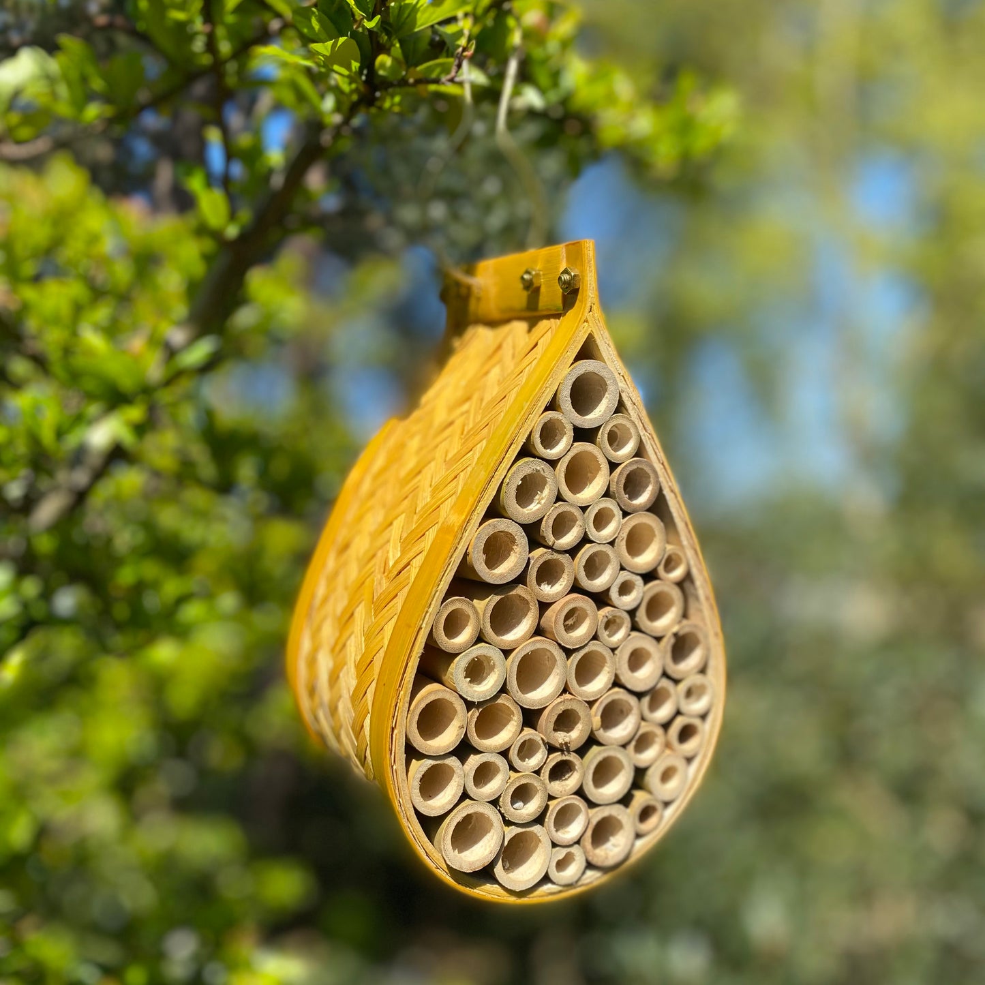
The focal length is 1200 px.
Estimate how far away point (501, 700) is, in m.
0.39
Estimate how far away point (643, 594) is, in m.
0.42
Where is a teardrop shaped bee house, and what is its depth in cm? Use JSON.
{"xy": [519, 601], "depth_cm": 38.9}
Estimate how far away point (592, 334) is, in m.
0.39
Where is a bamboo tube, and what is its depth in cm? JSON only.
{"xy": [467, 670], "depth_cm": 38.4}
